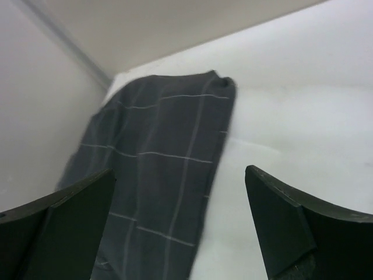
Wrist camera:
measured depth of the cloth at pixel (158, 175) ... 12.9 in.
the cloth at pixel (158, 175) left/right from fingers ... Left 1.4 in.
